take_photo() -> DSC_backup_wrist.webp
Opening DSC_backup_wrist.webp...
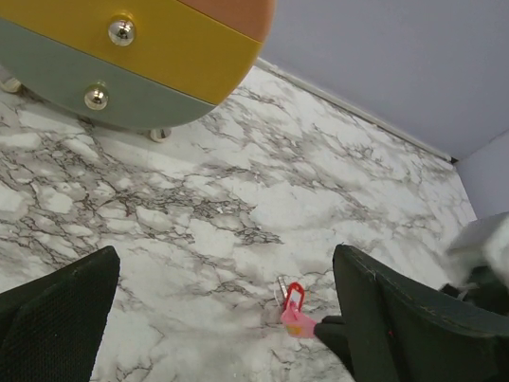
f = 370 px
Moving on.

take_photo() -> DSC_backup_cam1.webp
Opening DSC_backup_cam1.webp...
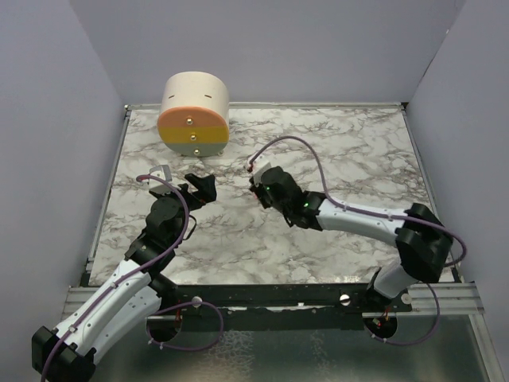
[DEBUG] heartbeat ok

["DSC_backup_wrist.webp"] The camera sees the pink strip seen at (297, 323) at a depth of 393 mm.
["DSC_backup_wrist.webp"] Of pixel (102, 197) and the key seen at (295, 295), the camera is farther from the key seen at (295, 295).
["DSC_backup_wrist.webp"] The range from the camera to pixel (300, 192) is 535 mm.
